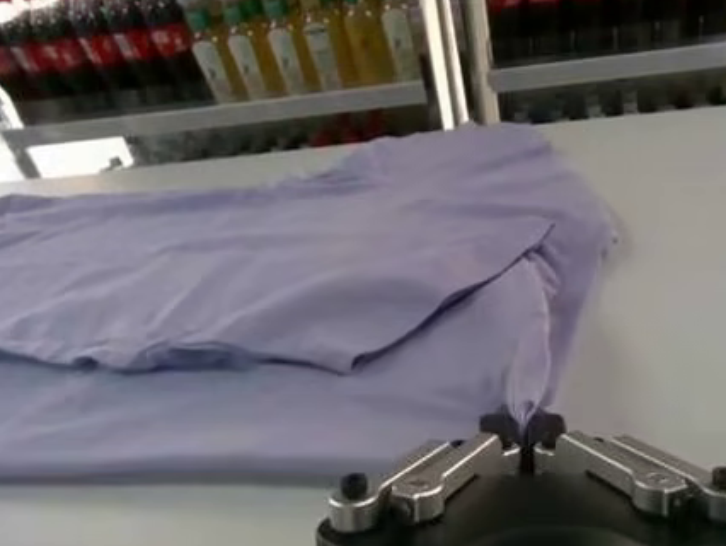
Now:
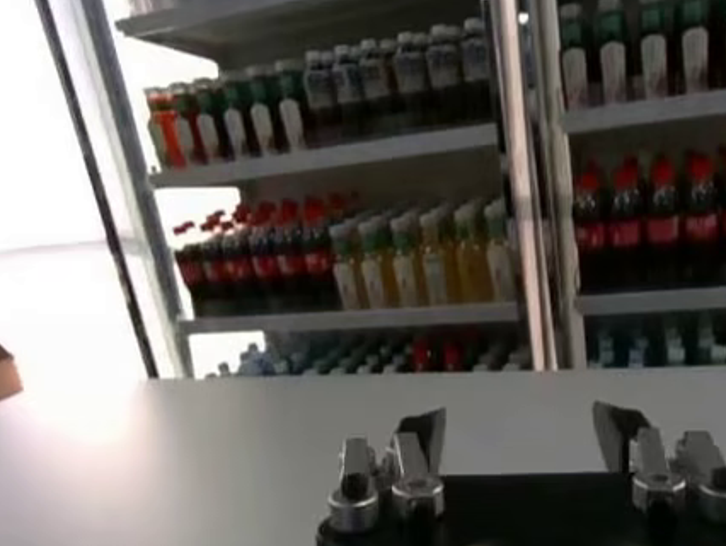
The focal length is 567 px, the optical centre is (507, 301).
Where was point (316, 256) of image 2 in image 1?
[166, 34]
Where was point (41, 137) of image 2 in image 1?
out of view
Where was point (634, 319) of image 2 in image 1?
[553, 99]
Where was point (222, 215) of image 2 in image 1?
out of view
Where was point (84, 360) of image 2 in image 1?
out of view
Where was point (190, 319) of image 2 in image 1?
[18, 128]
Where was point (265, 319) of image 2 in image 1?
[119, 121]
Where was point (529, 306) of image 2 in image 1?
[437, 86]
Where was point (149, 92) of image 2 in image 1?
out of view
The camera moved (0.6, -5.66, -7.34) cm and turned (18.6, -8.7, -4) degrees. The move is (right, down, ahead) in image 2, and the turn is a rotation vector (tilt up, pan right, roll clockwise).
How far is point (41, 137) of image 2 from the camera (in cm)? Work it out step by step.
Match in image 1: out of view, so can't triangulate
Depth ≈ 212.6 cm
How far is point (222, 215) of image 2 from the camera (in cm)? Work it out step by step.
Match in image 1: out of view, so can't triangulate
Depth ≈ 144.4 cm
